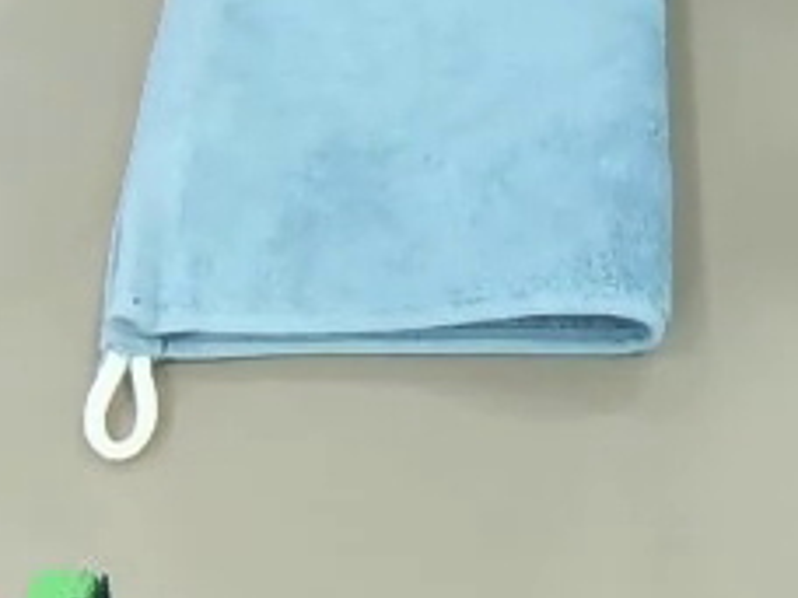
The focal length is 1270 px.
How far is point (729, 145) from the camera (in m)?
0.407
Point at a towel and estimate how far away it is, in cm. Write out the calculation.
Position in the image: (400, 134)
Opposite edges: (153, 59), (663, 41)
Size in the image = √((663 - 153)² + (59 - 41)²) = 510 px
True size ≈ 17.6 cm
Depth = focal length · true size / size in the image = 1270 · 17.6 / 510 = 43.8 cm
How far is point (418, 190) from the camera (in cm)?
39.9
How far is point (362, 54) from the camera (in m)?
0.427
